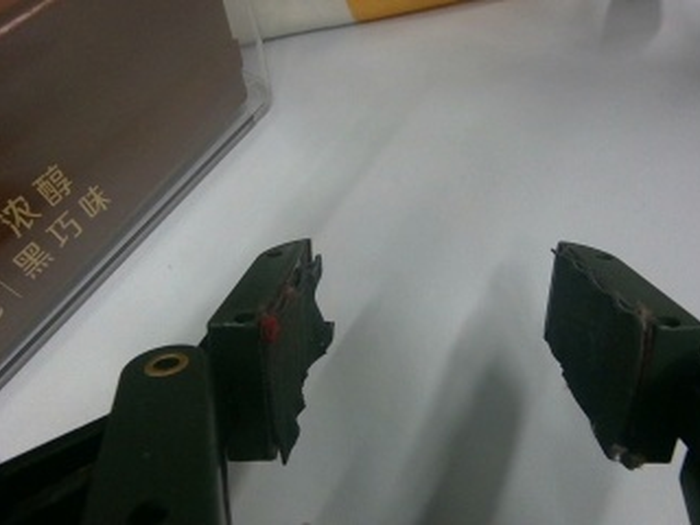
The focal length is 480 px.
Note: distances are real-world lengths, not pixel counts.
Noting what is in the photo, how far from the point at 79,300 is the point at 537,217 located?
0.13 meters

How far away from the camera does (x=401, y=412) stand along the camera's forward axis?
0.369 ft

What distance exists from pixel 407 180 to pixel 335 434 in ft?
0.25

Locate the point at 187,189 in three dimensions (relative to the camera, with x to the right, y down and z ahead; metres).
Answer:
(-0.047, -0.021, 0.143)

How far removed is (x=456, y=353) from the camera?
0.12 metres

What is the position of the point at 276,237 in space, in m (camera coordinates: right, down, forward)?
(-0.020, -0.007, 0.137)

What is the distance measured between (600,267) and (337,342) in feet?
0.21

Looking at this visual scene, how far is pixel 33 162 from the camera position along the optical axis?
9.9 centimetres

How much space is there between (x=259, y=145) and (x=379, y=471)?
10.3 cm

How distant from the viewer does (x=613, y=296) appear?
7.0cm

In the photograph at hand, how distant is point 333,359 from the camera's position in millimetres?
119

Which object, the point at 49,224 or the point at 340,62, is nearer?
the point at 49,224

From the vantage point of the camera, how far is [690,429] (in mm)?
63

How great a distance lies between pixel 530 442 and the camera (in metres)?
0.11

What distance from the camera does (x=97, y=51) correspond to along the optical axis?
100 millimetres

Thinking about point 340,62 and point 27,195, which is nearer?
point 27,195

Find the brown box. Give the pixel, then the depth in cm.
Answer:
[44,165], 10.1 cm

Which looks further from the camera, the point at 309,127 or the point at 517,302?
the point at 309,127
